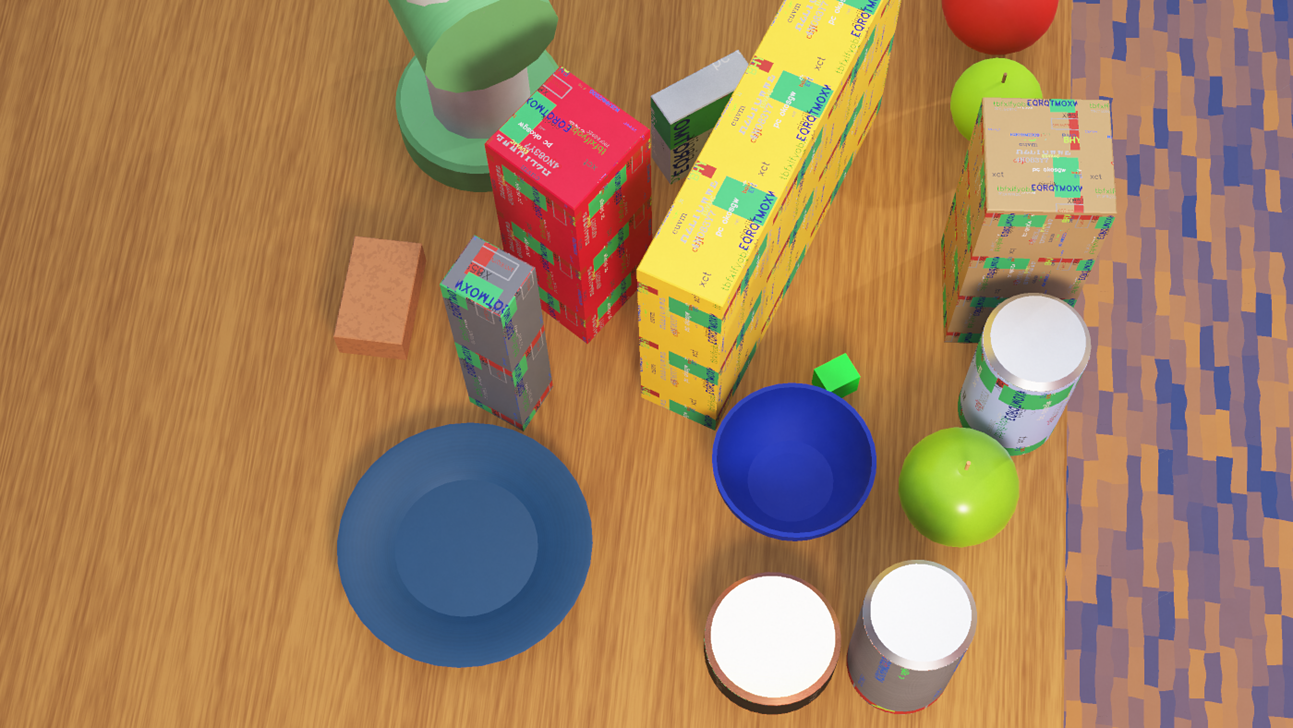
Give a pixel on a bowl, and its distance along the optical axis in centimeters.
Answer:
[793,461], 126.8 centimeters

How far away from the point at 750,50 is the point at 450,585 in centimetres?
45.2

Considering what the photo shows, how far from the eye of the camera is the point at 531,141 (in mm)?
1143

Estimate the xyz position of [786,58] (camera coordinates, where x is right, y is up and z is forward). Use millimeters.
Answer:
(85, 185, 1162)

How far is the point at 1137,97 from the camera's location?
7.144 ft

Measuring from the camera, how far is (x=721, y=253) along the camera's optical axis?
3.644ft

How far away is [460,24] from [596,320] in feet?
0.752

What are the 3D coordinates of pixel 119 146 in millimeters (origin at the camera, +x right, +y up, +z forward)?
(-377, 156, 1372)

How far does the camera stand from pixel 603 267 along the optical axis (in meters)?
1.233

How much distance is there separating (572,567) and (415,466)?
0.414 ft

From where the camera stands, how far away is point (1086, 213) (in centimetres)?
112.5

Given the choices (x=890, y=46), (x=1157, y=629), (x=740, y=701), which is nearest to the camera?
(x=740, y=701)

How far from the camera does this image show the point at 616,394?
129.2cm

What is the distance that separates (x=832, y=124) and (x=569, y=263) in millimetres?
186

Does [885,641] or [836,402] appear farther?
[836,402]

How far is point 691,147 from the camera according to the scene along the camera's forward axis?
4.336ft

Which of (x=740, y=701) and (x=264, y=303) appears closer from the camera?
(x=740, y=701)

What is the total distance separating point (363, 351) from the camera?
1.299 m
